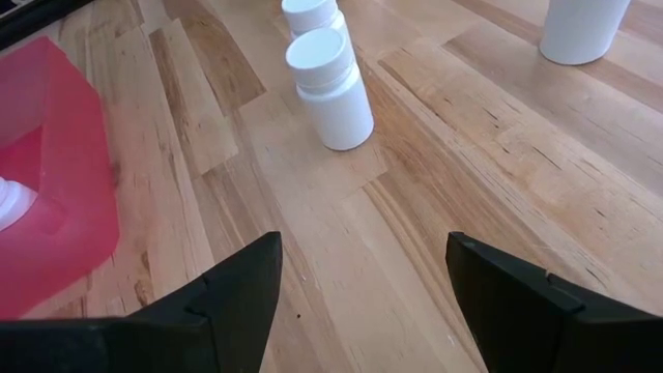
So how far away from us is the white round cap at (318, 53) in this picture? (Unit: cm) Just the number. 17.8
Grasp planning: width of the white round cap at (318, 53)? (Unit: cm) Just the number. 3.5
